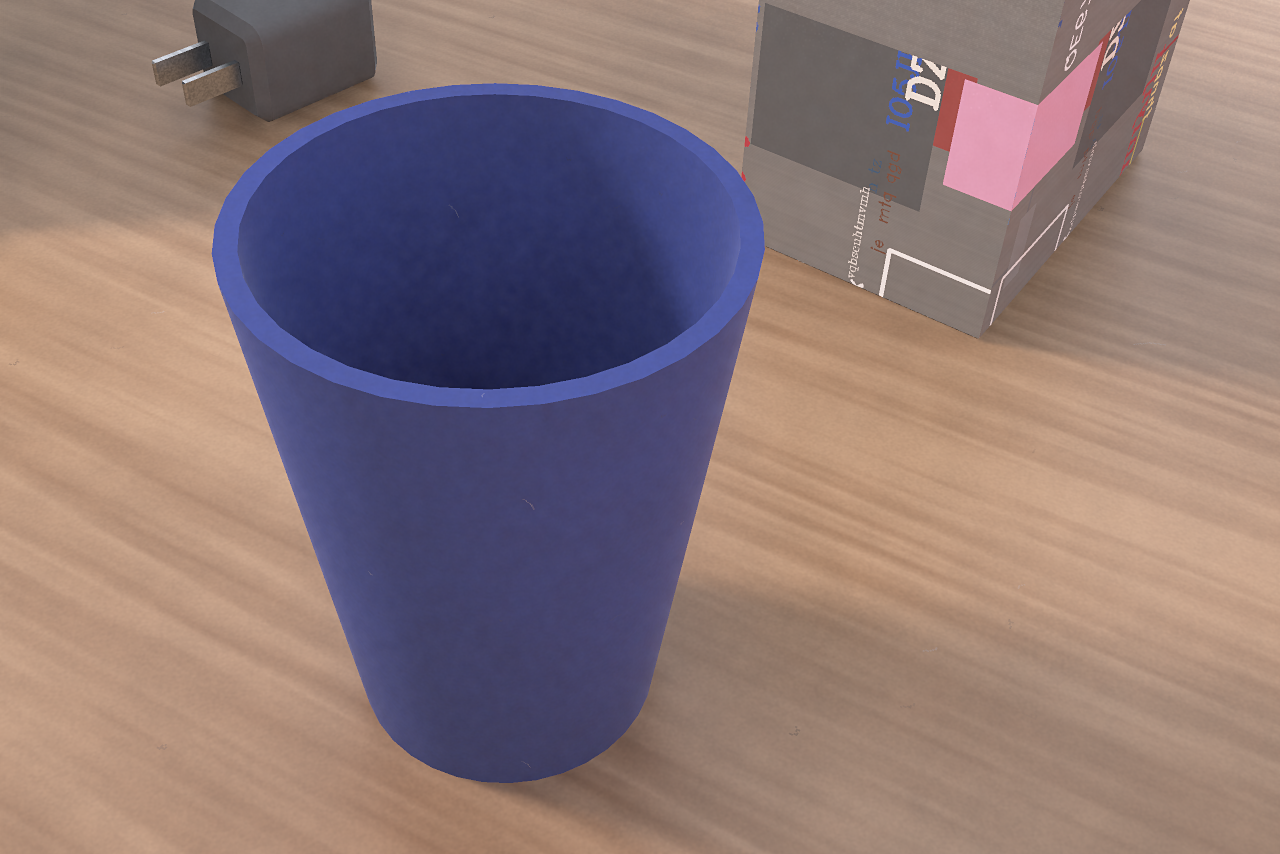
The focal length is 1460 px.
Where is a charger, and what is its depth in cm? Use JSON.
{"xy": [273, 53], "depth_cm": 34.6}
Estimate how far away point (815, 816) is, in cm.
22.3
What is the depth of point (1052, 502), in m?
0.273
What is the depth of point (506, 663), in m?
0.198
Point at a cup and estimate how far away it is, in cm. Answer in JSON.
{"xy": [504, 496], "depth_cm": 17.0}
